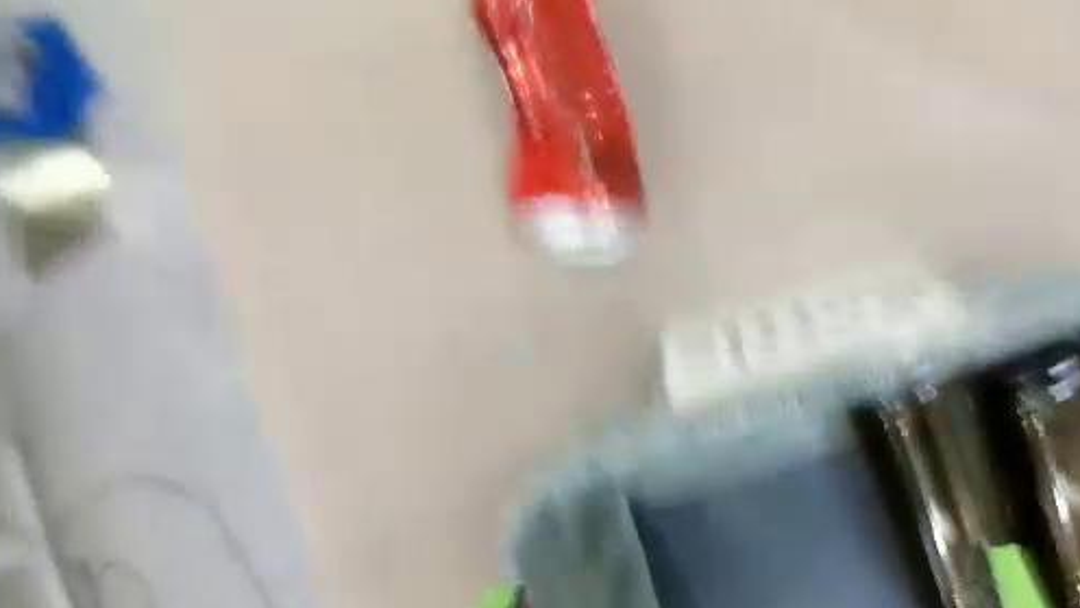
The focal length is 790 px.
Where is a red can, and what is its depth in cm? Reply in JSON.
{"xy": [556, 94], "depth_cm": 30.7}
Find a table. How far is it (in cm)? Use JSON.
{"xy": [909, 18], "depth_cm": 32.7}
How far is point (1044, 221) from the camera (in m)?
0.33
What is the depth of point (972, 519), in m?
0.31
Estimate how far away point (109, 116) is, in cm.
125.3
